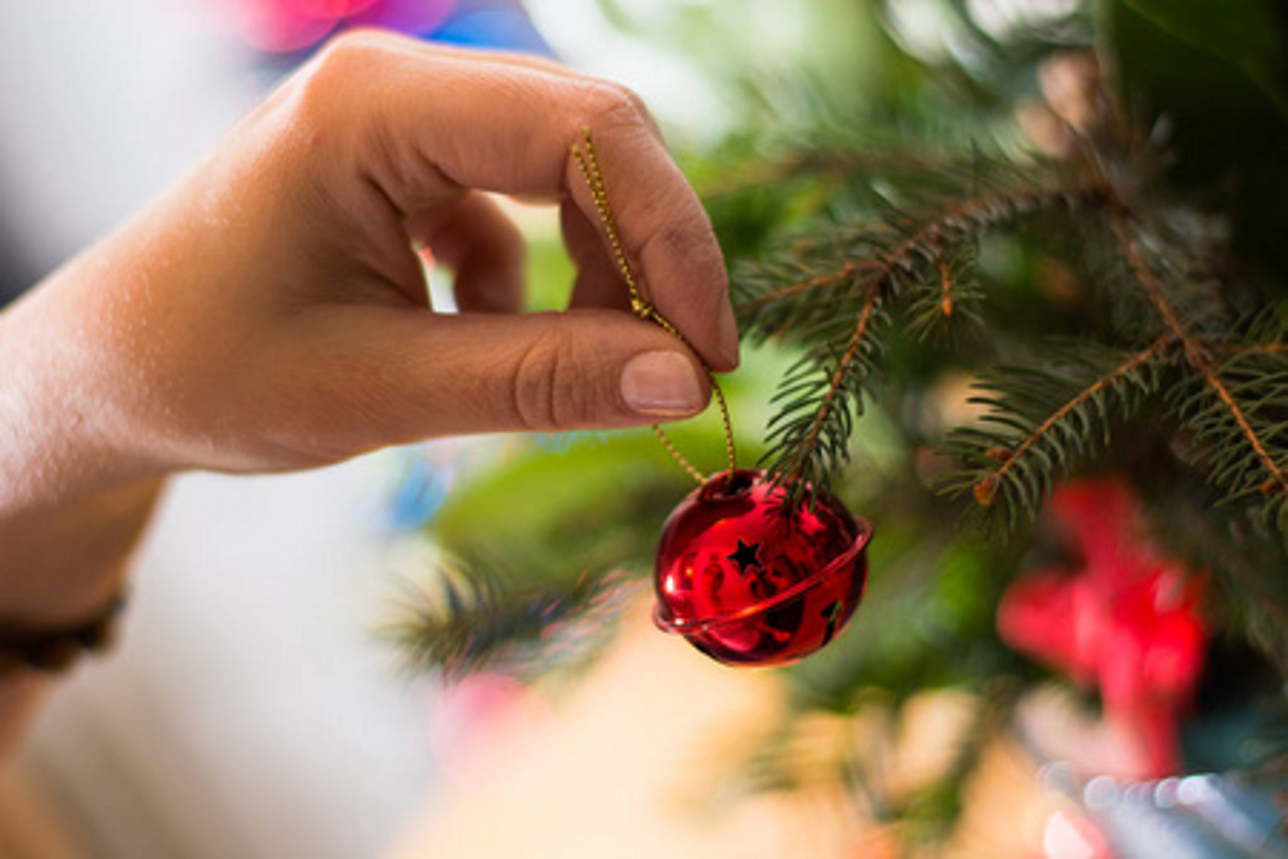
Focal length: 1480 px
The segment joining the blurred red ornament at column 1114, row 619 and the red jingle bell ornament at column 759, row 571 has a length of 127 millimetres.
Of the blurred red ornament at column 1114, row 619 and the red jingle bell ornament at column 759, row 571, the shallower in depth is the red jingle bell ornament.
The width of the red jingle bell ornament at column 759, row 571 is 36 millimetres.
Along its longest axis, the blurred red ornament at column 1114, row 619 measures 70 millimetres.
